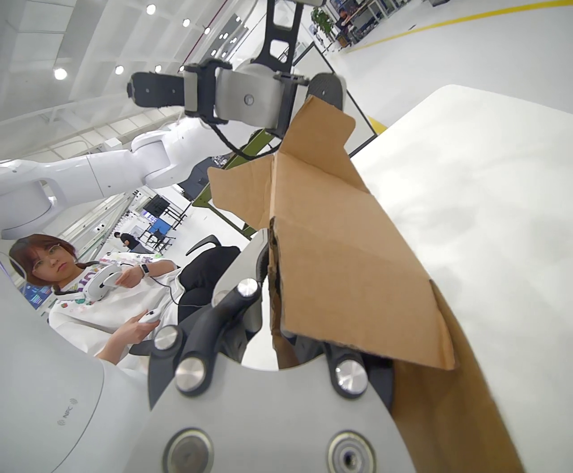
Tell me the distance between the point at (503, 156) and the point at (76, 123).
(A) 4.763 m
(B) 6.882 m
(B)

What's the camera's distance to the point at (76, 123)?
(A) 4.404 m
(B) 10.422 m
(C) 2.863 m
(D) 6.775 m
(A)

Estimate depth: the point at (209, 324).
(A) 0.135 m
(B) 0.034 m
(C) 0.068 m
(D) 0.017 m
(C)

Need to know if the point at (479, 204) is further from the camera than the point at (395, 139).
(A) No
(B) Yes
(A)

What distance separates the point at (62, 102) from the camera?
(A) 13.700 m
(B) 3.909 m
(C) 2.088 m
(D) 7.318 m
(B)

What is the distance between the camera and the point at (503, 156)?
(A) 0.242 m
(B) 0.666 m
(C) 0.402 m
(A)

